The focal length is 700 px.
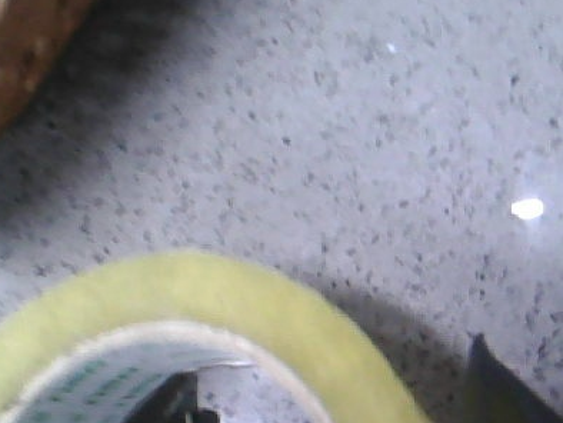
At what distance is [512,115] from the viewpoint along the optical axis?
7.41 inches

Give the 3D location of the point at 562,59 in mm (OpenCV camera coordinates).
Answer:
(76, -41, 190)

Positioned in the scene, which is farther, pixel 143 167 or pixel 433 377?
pixel 143 167

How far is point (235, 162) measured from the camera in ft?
0.670

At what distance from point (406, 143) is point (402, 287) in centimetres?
4.1

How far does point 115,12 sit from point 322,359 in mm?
147

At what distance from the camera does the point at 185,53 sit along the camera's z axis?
0.220 metres

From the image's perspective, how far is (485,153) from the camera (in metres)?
0.187

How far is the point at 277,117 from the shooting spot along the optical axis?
0.205 metres

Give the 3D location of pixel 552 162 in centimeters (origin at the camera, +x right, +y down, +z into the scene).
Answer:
(7.1, -1.3, 18.1)

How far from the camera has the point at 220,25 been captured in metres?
0.220

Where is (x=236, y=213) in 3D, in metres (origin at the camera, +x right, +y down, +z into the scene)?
(-0.013, 0.001, 0.199)

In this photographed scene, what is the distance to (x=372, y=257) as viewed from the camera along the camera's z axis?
0.608ft

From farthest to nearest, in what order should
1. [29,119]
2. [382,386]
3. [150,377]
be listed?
[29,119] > [150,377] > [382,386]

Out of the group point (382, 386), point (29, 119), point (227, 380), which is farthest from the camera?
point (29, 119)

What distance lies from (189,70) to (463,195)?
0.300 feet

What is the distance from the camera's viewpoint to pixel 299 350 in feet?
0.434

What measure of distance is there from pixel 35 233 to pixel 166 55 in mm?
67

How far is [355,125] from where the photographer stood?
0.199 meters

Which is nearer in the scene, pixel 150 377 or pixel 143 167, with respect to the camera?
pixel 150 377

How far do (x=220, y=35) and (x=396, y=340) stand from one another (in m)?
0.107

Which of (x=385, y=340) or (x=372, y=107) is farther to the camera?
(x=372, y=107)

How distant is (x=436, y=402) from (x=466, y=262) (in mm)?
36
